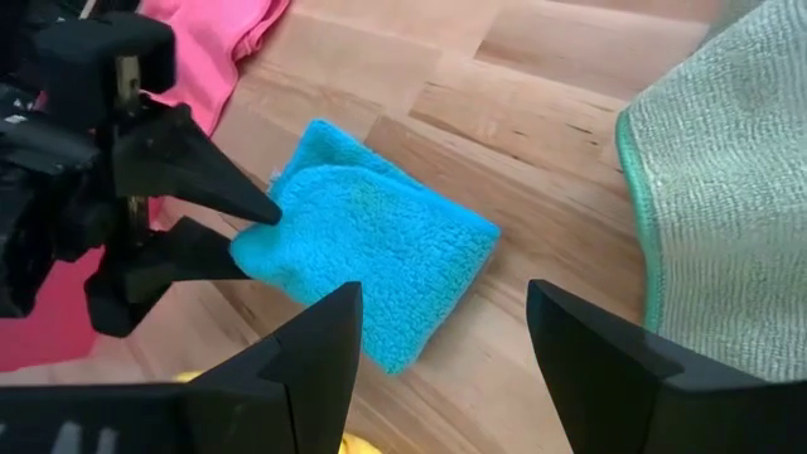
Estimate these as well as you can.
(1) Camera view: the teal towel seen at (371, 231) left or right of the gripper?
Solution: left
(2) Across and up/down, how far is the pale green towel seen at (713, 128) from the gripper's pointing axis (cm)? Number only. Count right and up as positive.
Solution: 9, 4
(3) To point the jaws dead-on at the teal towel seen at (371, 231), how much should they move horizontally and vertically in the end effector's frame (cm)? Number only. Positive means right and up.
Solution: -3, -2
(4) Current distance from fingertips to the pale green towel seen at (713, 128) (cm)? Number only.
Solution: 11
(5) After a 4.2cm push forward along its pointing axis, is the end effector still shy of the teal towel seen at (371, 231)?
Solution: yes
